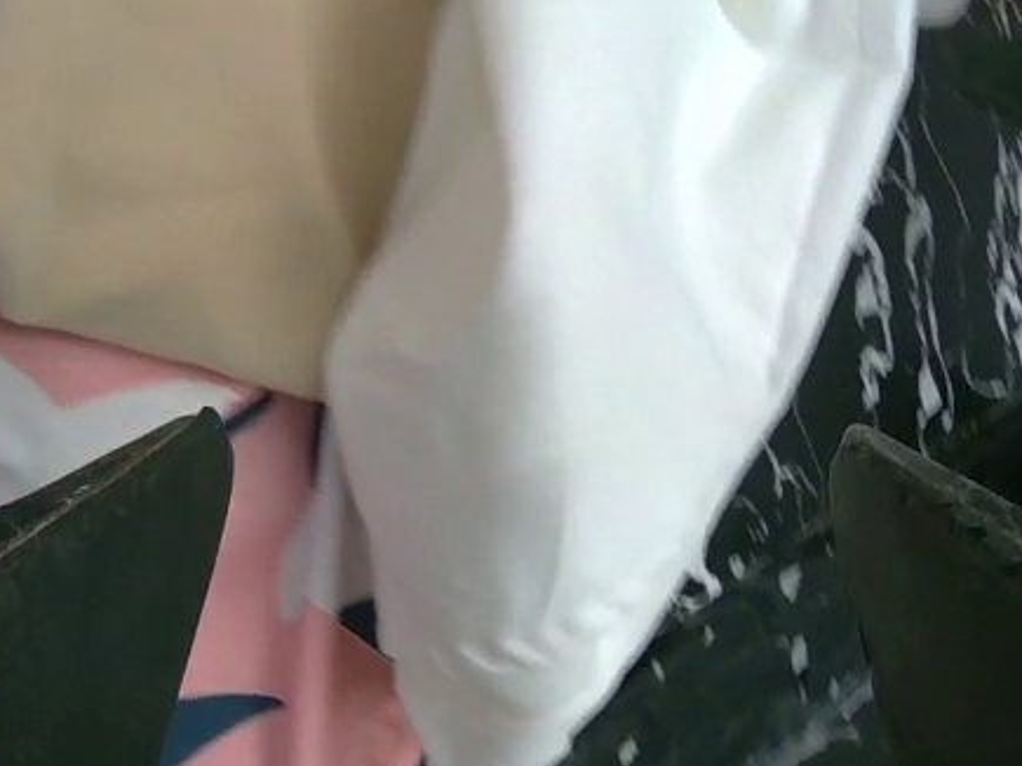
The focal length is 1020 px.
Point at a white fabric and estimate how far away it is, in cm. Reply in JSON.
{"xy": [675, 57], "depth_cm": 24.0}
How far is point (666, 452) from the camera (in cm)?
22.2
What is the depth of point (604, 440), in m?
0.21
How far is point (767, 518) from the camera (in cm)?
39.1
